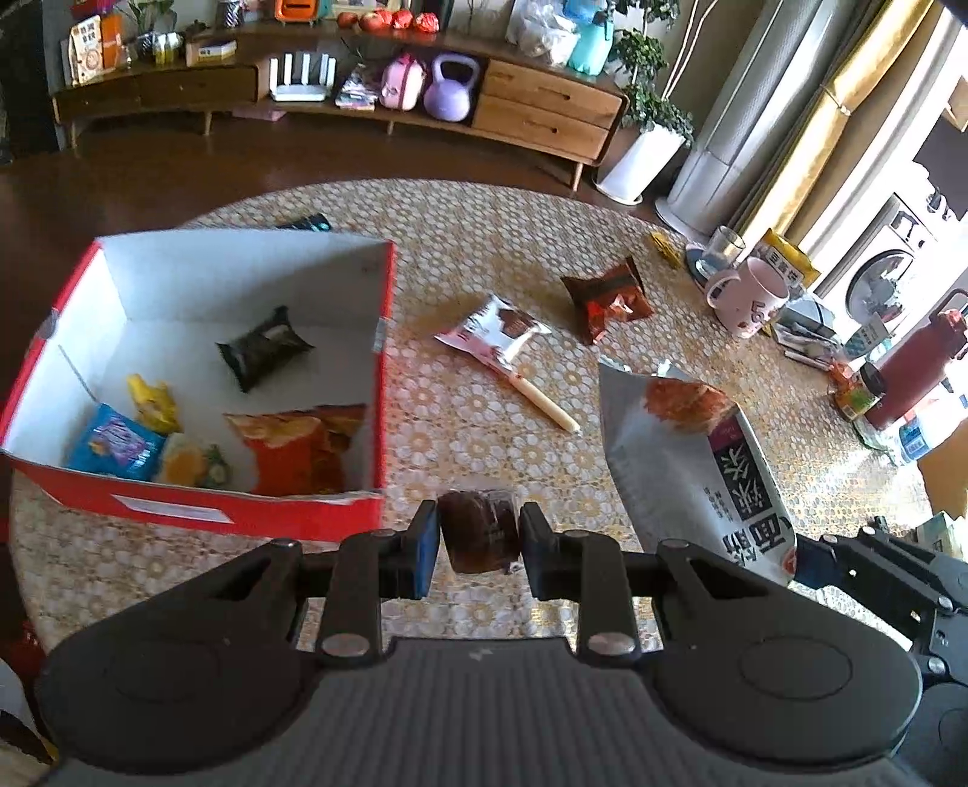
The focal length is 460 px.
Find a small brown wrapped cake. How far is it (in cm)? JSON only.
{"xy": [480, 530], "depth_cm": 13.4}
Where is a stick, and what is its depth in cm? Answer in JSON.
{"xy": [546, 404], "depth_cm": 41.1}
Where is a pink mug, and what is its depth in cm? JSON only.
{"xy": [751, 297], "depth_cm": 52.3}
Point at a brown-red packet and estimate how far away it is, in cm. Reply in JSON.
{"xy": [608, 297], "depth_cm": 45.8}
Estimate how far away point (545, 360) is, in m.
0.453
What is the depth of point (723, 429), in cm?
15.8
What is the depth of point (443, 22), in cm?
127.8
